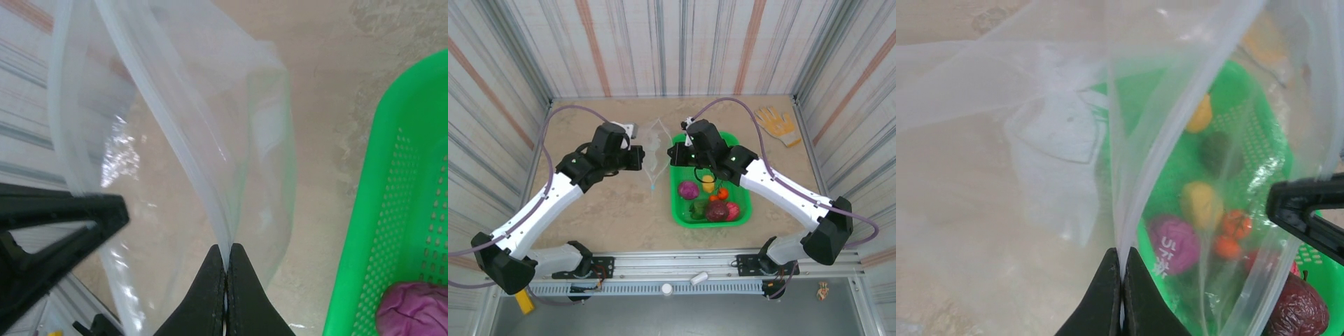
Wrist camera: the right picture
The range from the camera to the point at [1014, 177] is 12.9 in.
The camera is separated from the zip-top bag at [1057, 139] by 13.8 in.
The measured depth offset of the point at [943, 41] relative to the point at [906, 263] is 3.2 in.
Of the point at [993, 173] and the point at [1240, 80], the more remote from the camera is the point at [1240, 80].
